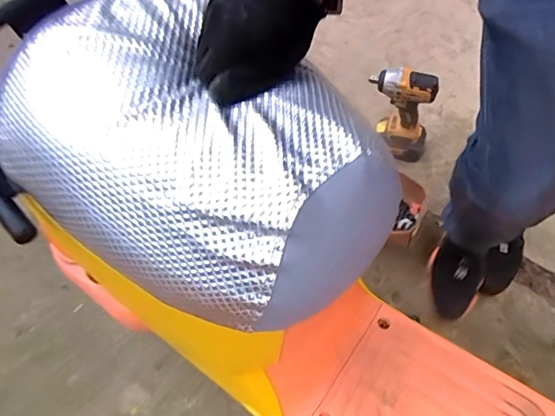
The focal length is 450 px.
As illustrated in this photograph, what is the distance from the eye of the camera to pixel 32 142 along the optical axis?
375 millimetres

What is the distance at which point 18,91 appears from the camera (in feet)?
1.263

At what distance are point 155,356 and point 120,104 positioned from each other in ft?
2.453

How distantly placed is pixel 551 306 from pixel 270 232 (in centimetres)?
87.4

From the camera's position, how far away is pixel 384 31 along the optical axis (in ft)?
4.560

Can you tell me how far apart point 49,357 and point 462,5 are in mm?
1437

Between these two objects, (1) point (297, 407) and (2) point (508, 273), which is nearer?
(1) point (297, 407)

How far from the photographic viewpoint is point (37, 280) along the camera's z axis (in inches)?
43.79

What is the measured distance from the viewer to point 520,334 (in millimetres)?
907

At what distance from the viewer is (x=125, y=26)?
0.415 metres

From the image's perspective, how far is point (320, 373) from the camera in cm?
66.7

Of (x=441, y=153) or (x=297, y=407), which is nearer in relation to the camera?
(x=297, y=407)

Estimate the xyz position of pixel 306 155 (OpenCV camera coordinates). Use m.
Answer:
(0.024, -0.041, 0.350)

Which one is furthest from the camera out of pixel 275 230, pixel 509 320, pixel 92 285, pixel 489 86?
pixel 509 320

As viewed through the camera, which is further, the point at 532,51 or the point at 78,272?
the point at 78,272

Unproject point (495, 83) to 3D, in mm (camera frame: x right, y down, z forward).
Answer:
(212, -121, 412)

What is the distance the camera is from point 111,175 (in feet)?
1.185

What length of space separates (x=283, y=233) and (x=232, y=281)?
2.25 inches

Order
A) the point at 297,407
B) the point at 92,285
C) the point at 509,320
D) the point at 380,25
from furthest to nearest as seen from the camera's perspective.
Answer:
the point at 380,25, the point at 509,320, the point at 92,285, the point at 297,407

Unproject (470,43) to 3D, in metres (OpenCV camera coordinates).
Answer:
(0.567, -0.485, 1.260)

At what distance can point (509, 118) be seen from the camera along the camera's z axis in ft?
1.323

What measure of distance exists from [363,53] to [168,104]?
1.144 meters

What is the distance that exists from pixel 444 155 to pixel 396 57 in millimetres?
345
